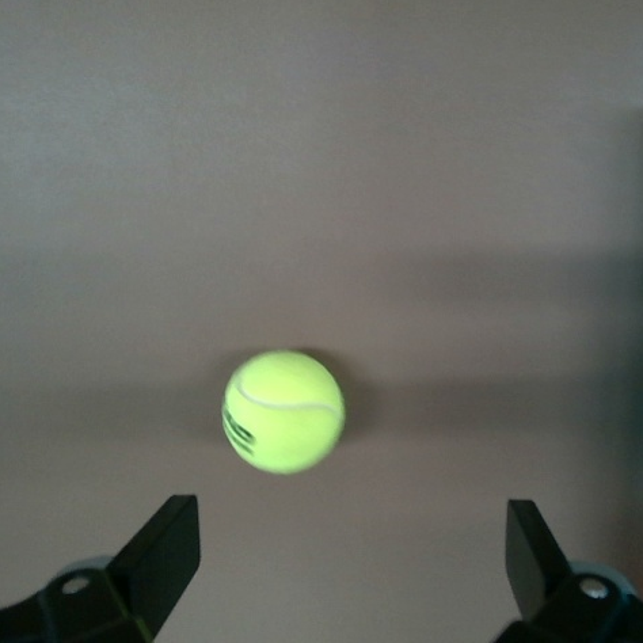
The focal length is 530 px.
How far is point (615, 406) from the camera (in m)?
0.36
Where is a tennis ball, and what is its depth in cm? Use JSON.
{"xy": [284, 411], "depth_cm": 28.7}
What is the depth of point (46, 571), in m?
0.37
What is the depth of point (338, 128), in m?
0.31
